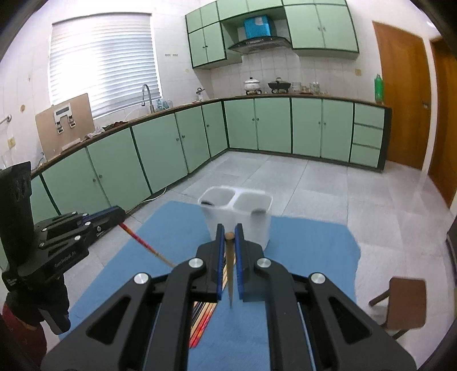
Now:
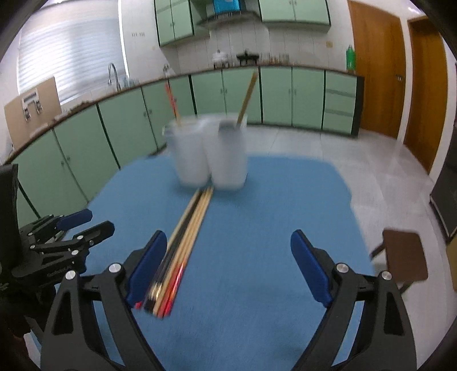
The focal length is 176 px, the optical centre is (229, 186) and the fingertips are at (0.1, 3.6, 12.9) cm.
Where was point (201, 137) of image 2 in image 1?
[233, 214]
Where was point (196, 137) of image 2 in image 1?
[226, 214]
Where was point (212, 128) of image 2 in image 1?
[243, 206]
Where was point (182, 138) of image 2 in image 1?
[214, 213]
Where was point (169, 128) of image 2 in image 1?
[203, 200]
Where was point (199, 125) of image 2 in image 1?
[232, 199]
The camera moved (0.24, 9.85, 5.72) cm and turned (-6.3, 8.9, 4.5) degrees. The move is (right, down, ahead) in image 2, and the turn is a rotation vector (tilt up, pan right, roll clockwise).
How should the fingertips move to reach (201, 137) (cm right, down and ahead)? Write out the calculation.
Same point in image 1: (233, 214)
Lens distortion: small
Corrected for the turn = (233, 214) rotated by (6.3, -8.9, -4.5) degrees = (207, 195)
Disparity in y = 195 - 137 = 58 px
Pixels from centre = 195 - 186 = 9 px
Depth = (focal length × move down - pixels from centre × move ahead) / disparity = (176 × 9.85 - 9 × 5.72) / 58 = (1733.6 - 51.48) / 58 = 1682.12 / 58 = 29.0 cm
Right of the camera ≈ -4.7 cm
Down from the camera ≈ -8.4 cm
From the fingertips = (right, down, depth) - fingertips = (-4.7, -8.4, 29.0) - (0.1, 3.6, 12.9) = (-4.8, -12.0, 16.1) cm
Between the fingers? no
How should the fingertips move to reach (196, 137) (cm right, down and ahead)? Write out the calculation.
Same point in image 1: (226, 214)
Lens distortion: small
Corrected for the turn = (226, 214) rotated by (6.3, -8.9, -4.5) degrees = (200, 196)
Disparity in y = 196 - 137 = 59 px
Pixels from centre = 196 - 186 = 10 px
Depth = (focal length × move down - pixels from centre × move ahead) / disparity = (176 × 9.85 - 10 × 5.72) / 59 = (1733.6 - 57.2) / 59 = 1676.4 / 59 = 28.4 cm
Right of the camera ≈ -5.5 cm
Down from the camera ≈ -8.2 cm
From the fingertips = (right, down, depth) - fingertips = (-5.5, -8.2, 28.4) - (0.1, 3.6, 12.9) = (-5.6, -11.8, 15.5) cm
Between the fingers? no
